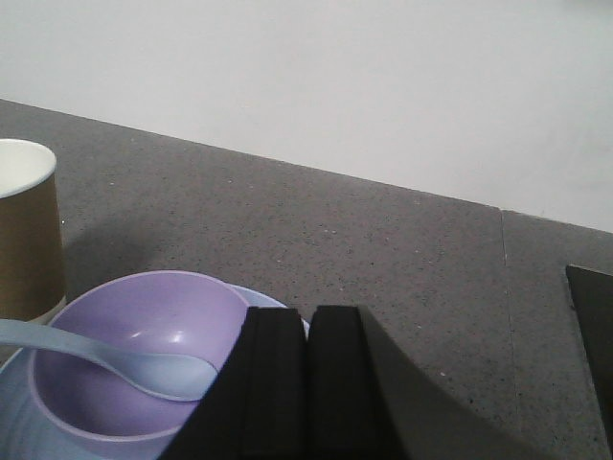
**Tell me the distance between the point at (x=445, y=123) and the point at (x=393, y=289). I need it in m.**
I'd say 0.237m.

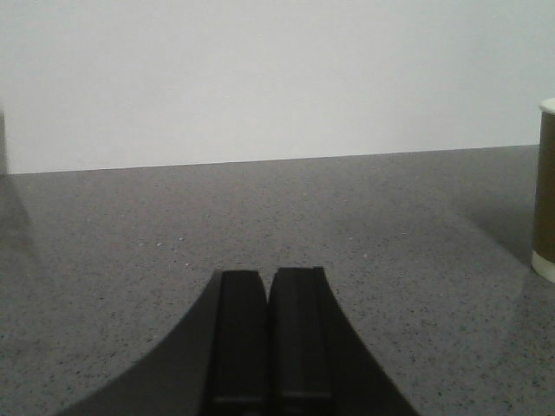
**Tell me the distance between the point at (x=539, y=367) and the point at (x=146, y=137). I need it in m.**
I'd say 0.566m.

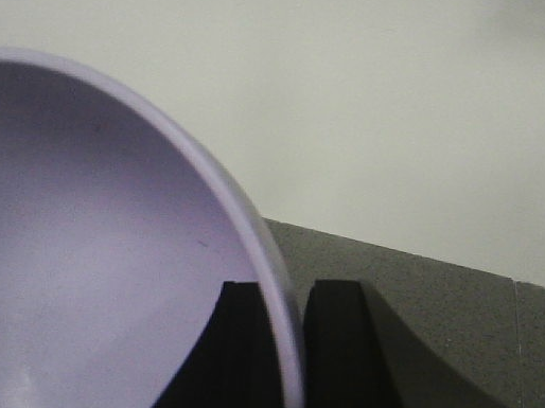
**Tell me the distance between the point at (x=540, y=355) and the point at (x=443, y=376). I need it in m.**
I'd say 0.488m.

